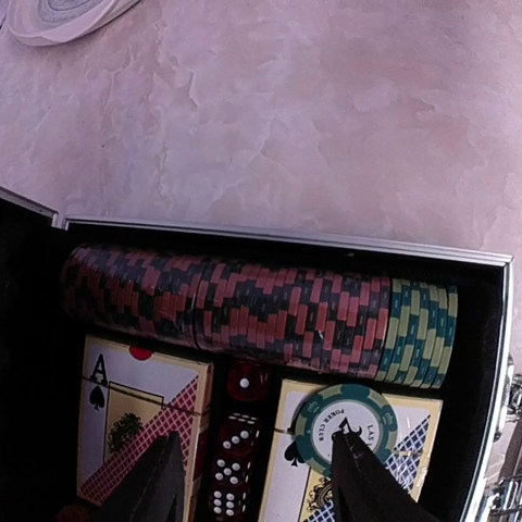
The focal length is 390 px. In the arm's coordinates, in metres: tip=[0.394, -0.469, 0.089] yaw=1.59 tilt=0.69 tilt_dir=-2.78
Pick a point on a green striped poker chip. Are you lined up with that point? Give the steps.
Green striped poker chip: at (355, 408)
Going straight down, the gripper lands at: (291, 412)
Offset right in the picture ≈ 0.025 m
Offset up in the picture ≈ 0.002 m
Picture right, in the arm's axes = (cos(yaw), sin(yaw)) = (cos(1.59), sin(1.59)) = (-0.019, 1.000)
Picture up, in the arm's axes = (-sin(yaw), cos(yaw)) = (-1.000, -0.019)
Move = offset right × picture right + offset up × picture up = 0.025 × (-0.019, 1.000) + 0.002 × (-1.000, -0.019) = (-0.002, 0.025) m
Goal = tip + move = (0.394, -0.469) + (-0.002, 0.025) = (0.392, -0.444) m
Length of the move = √((-0.002)² + 0.025²) = 0.025 m
Lined up (within 0.02 m)? 0.025 ≥ 0.02, so no
